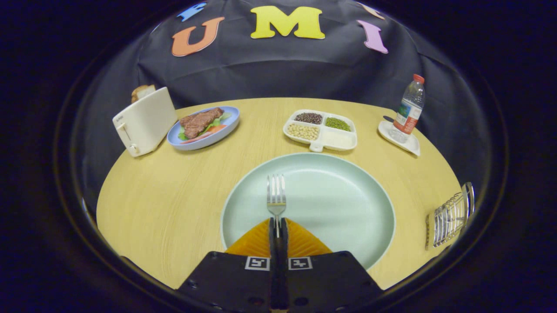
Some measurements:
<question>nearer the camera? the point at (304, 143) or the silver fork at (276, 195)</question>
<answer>Pretty sure it's the silver fork at (276, 195).</answer>
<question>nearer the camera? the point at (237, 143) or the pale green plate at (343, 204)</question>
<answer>Pretty sure it's the pale green plate at (343, 204).</answer>
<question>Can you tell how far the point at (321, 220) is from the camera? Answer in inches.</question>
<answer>Estimated at 5.8 inches.</answer>
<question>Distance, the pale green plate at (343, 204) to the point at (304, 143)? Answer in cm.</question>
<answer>That's roughly 15.7 centimetres.</answer>
